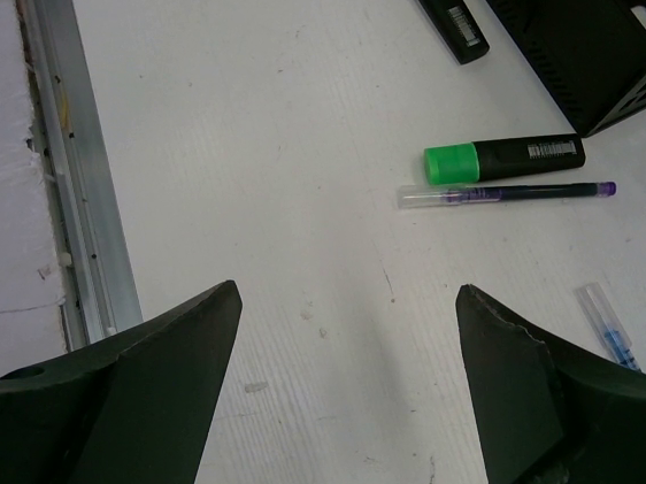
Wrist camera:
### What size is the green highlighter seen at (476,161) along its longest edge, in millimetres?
It measures roughly 105 millimetres.

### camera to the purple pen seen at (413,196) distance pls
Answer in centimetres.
Depth: 29.4 centimetres.

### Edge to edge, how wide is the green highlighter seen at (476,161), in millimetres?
25 millimetres or so.

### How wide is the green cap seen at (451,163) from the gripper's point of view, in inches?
1.0 inches, roughly.

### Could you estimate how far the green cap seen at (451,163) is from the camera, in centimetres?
Its depth is about 29.0 centimetres.

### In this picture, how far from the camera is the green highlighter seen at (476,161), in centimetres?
Around 29.0 centimetres.

